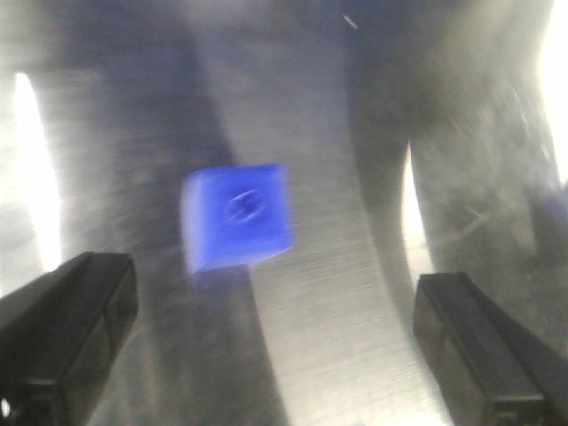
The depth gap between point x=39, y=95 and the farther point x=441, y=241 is 4.2 centimeters.
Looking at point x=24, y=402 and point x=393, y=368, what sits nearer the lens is point x=24, y=402.
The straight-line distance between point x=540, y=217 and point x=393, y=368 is 16.5 centimeters.
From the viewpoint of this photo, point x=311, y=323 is 26.3 centimeters away.
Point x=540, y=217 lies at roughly 32.8 centimeters from the camera.
